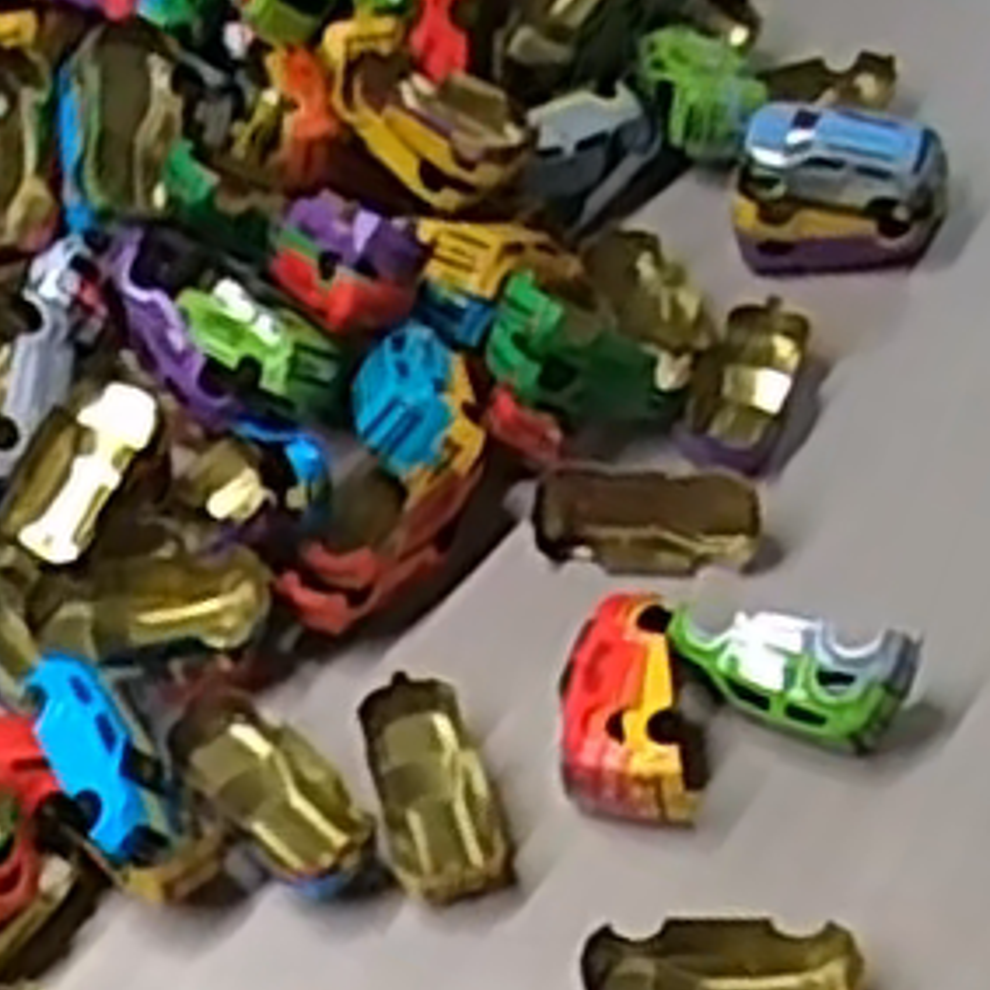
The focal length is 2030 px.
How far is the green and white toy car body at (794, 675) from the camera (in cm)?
53.6
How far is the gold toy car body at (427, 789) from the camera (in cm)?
53.2
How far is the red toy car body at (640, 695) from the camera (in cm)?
53.7
